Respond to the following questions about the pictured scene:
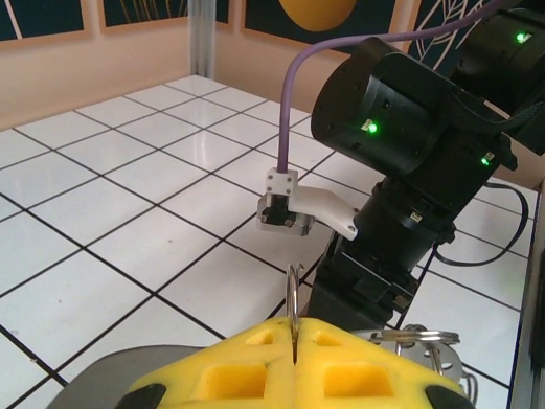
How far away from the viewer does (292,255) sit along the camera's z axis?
17.55 inches

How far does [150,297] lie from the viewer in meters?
0.381

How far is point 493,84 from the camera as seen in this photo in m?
0.247

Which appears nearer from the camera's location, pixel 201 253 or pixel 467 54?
pixel 467 54

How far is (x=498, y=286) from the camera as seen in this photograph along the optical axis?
0.435 metres

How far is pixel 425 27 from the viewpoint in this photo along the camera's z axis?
66.8cm

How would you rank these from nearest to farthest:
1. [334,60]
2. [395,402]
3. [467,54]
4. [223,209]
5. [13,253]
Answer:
[395,402] < [467,54] < [13,253] < [223,209] < [334,60]

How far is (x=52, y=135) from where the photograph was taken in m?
0.609

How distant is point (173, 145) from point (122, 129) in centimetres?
9.5

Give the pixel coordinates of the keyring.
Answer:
(294, 292)

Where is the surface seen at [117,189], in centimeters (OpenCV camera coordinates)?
(-19.0, -1.8, 51.4)

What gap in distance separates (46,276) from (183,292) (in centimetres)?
12.7

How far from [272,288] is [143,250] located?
0.139 metres

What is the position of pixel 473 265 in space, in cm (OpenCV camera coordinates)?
(22.6, 6.8, 46.0)

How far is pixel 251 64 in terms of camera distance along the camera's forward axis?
0.882 metres

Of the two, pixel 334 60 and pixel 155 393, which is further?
pixel 334 60

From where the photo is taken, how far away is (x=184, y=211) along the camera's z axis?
0.491 m

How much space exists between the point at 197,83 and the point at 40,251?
0.536 metres
